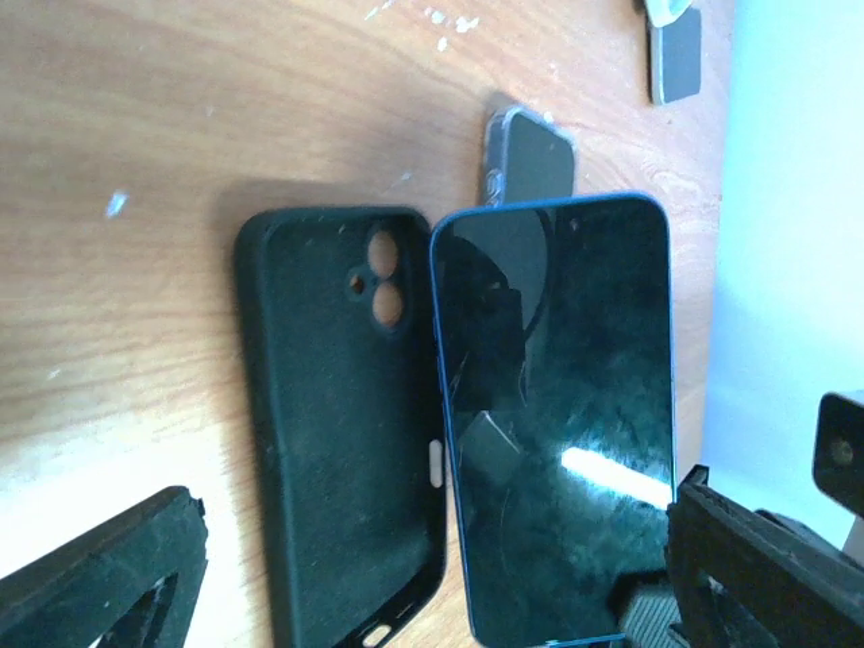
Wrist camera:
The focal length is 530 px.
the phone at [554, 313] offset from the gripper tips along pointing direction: 7.4 cm
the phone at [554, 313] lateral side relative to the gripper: right
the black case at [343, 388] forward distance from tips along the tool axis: 6.9 cm
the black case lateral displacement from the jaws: left: 2.8 cm
